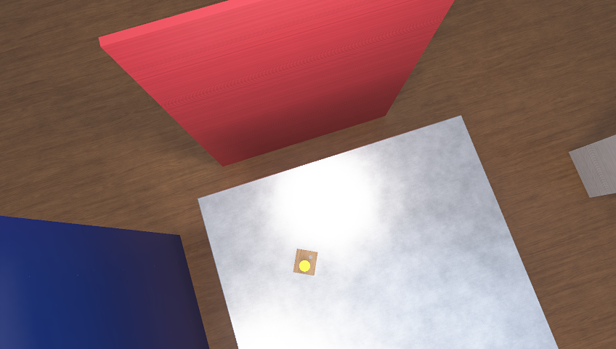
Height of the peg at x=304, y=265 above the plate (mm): 14
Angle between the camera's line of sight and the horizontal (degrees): 79
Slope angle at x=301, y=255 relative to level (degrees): 0
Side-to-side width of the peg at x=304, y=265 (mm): 28
